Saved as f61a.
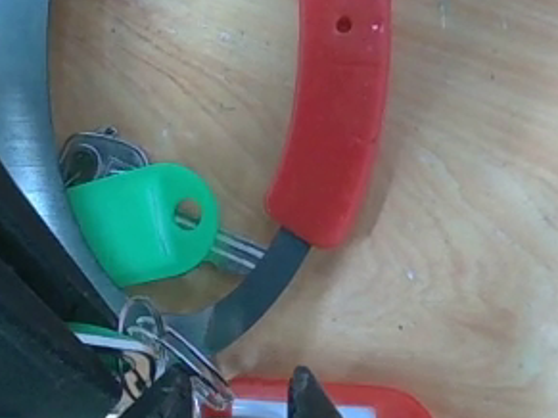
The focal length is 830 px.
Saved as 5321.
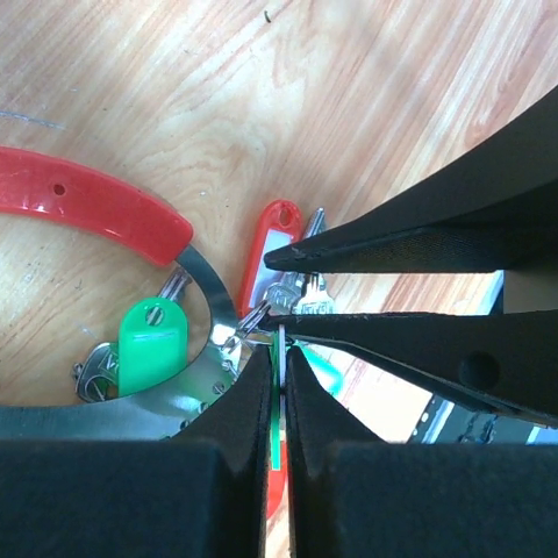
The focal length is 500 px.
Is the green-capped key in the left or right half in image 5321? left
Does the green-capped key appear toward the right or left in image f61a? left
